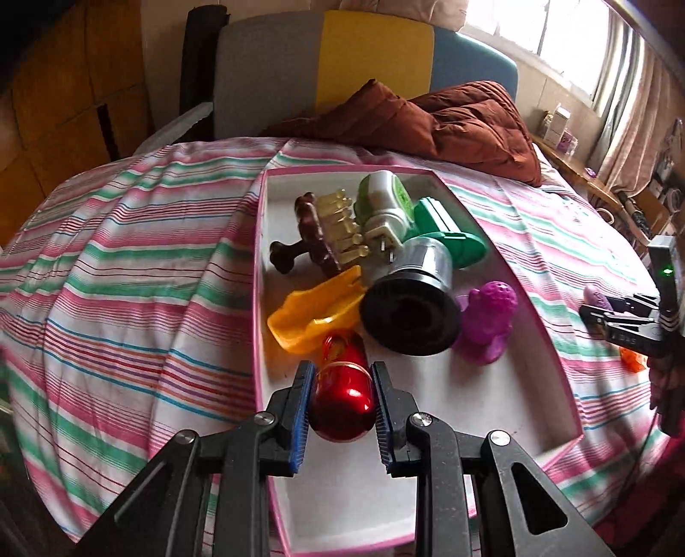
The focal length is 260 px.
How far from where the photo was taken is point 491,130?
1.185 feet

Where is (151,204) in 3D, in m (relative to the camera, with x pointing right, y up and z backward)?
(-0.233, 0.118, -0.248)

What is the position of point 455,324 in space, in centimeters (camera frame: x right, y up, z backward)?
(6.4, -1.4, -13.5)

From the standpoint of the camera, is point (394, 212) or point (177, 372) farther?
point (394, 212)

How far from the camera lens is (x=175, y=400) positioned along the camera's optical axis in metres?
0.128

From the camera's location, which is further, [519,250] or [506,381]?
[519,250]

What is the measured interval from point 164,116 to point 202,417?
4.629ft

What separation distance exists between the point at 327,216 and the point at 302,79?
82.6 centimetres

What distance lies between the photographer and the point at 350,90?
0.662 m

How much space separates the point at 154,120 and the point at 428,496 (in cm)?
153.4

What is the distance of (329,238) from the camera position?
15.4cm

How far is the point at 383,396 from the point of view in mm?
89

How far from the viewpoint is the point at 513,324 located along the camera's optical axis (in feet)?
0.572

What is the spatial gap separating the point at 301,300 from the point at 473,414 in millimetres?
128

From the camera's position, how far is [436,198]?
0.260 m

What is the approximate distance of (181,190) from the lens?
264 mm

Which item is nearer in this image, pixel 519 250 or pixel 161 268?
pixel 161 268

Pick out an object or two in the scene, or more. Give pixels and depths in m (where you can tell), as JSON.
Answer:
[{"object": "brown quilt", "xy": [450, 120]}, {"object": "yellow scoop", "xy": [317, 313], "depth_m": 0.149}, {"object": "pink-rimmed white tray", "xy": [552, 364], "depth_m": 0.135}]
